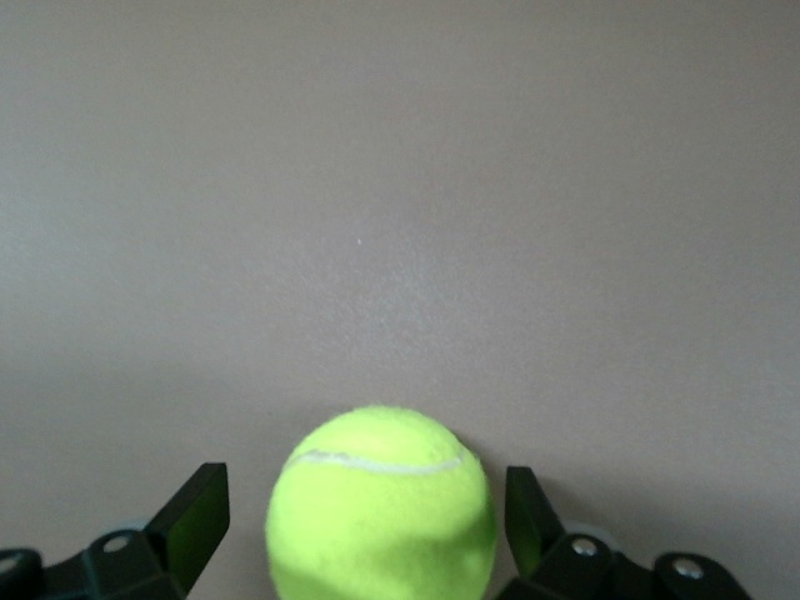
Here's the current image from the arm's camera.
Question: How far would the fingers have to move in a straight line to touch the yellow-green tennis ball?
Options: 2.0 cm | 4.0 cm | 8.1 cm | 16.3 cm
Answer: 4.0 cm

